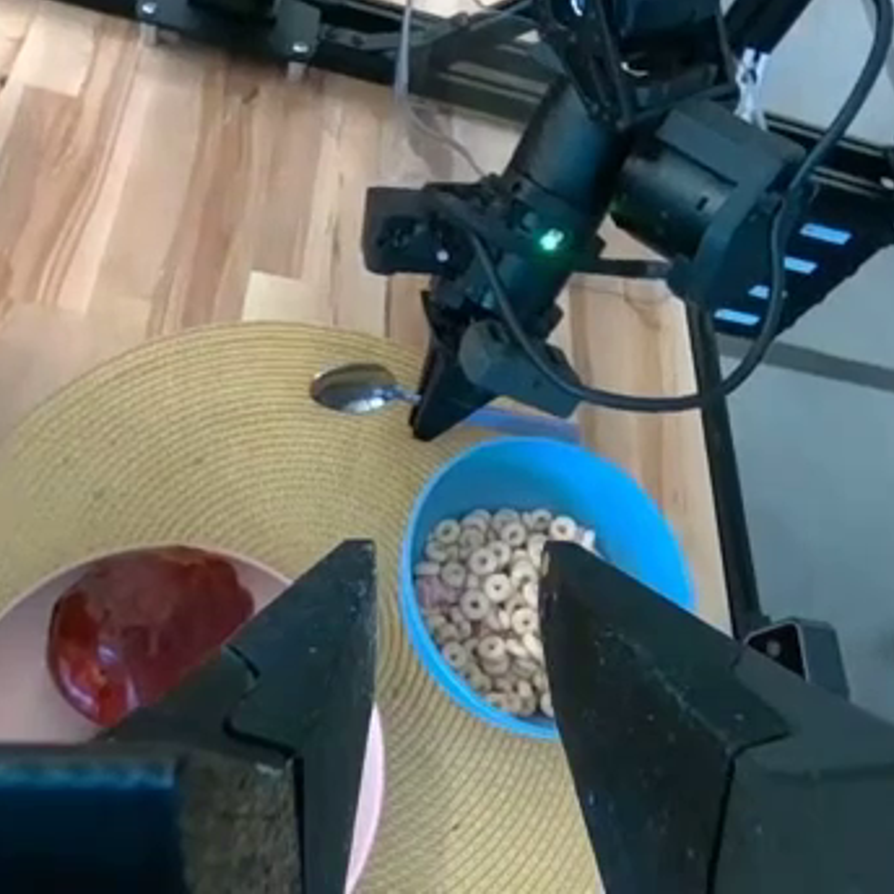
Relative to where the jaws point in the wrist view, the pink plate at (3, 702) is 18.2 centimeters down.
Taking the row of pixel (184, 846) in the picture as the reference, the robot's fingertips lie above it.
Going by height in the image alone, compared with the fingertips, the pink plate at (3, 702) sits lower.
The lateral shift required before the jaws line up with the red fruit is 10.7 centimeters to the left.
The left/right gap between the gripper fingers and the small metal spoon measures 3.4 centimeters to the left.
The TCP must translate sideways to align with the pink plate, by 18.3 centimeters to the left.
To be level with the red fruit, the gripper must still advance 20.4 centimeters.
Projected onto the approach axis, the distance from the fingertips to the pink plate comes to 21.0 centimeters.
